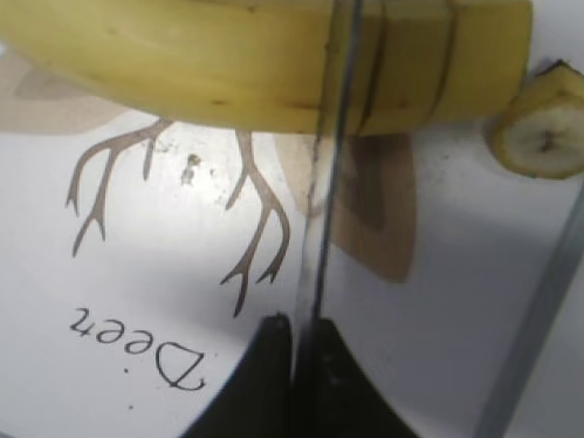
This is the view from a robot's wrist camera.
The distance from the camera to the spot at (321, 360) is 9.8 centimeters.
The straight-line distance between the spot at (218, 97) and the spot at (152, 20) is 2.2 centimeters.
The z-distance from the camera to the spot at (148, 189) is 16.9 centimeters.
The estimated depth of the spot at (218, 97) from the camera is 13.5 centimeters.
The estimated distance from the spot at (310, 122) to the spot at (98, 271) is 8.1 centimeters.
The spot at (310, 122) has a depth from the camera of 13.9 centimeters.
